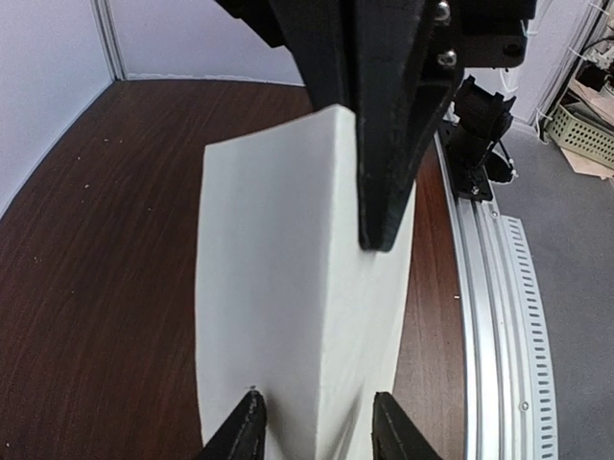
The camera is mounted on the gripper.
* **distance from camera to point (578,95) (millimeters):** 510
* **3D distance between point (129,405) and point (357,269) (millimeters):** 306
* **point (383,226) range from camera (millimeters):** 70
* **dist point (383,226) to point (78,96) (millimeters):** 753
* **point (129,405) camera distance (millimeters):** 254
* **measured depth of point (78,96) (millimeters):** 517
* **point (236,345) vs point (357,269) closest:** point (357,269)
